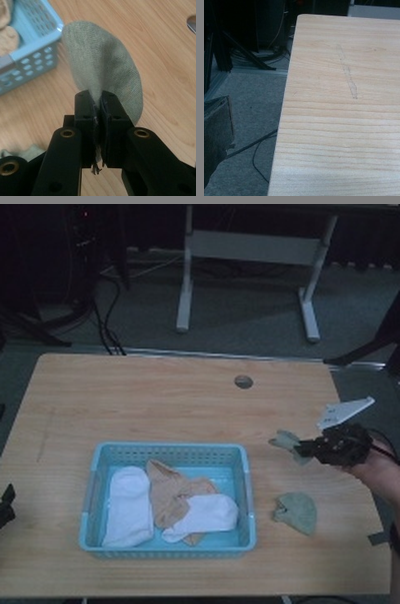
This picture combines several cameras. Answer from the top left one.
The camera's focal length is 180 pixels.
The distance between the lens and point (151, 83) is 0.28 meters.
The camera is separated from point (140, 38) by 0.31 meters.
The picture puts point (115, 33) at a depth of 0.30 meters.
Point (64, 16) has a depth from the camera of 0.29 meters.
